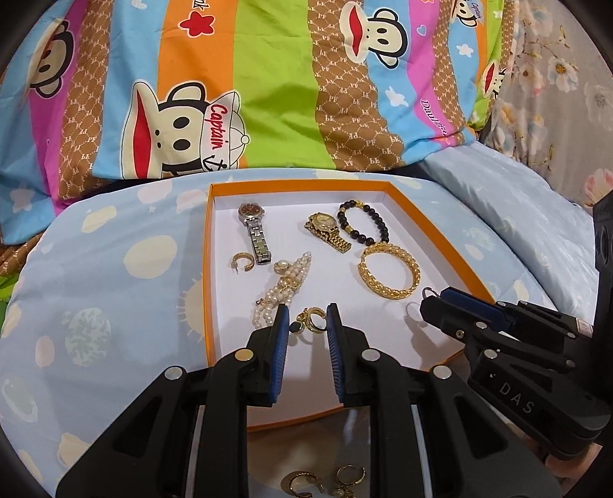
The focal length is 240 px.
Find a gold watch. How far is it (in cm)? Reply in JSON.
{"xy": [328, 230], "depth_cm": 20.8}
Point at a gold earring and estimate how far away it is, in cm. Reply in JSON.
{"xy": [312, 318], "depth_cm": 15.5}
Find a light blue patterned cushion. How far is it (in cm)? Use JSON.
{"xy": [115, 307], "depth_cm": 12.9}
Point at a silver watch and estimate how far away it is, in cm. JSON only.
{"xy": [255, 230], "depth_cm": 20.0}
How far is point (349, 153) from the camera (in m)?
0.399
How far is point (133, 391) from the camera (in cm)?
9.3
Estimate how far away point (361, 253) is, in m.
0.210
